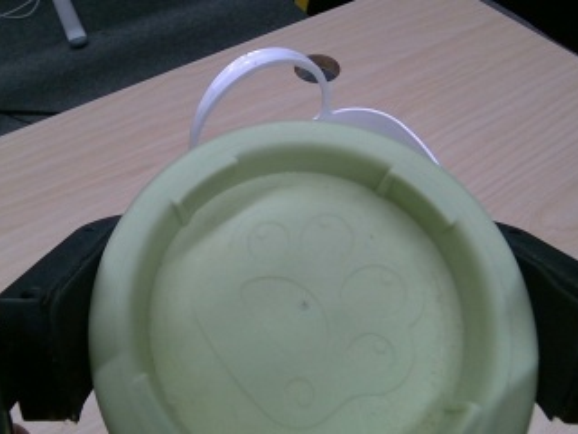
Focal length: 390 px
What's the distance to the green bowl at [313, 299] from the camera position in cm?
It's roughly 7 centimeters from the lens.

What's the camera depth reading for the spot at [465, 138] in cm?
Roughly 38 centimeters.

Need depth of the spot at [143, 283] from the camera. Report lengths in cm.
7 centimeters, roughly.

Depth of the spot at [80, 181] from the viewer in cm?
34 centimeters, roughly.

